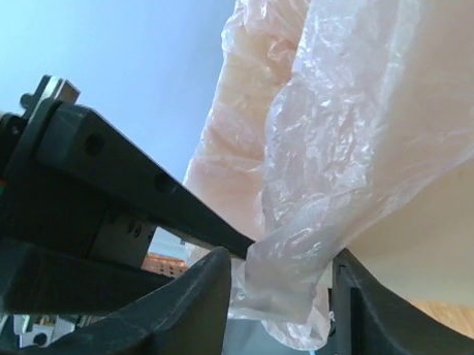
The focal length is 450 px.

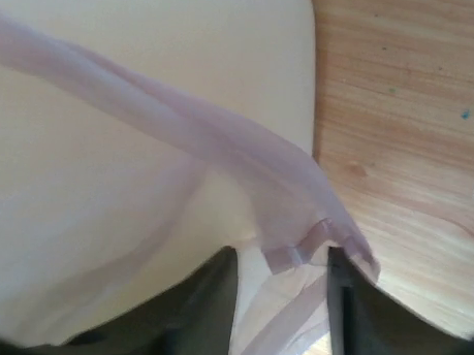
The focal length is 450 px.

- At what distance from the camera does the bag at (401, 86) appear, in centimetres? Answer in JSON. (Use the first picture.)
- {"result_cm": 14.2}
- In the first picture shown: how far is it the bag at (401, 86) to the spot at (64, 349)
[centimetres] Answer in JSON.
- {"result_cm": 12.2}
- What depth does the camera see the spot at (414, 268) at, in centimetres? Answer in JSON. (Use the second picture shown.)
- {"result_cm": 19.0}
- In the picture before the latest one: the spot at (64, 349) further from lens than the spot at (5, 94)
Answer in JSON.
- {"result": false}
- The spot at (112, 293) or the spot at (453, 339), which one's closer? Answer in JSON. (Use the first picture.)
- {"result": "spot at (453, 339)"}
